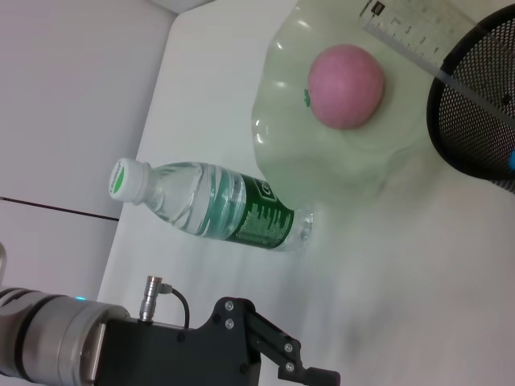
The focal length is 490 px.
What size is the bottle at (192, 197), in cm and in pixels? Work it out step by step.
Actual size ≈ 17.7 cm
Endpoints: (111, 177), (311, 227)
Size in the image = √((311 - 111)² + (227 - 177)²) = 206 px
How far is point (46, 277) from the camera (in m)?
0.780
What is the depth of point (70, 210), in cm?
78.3
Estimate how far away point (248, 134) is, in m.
0.557
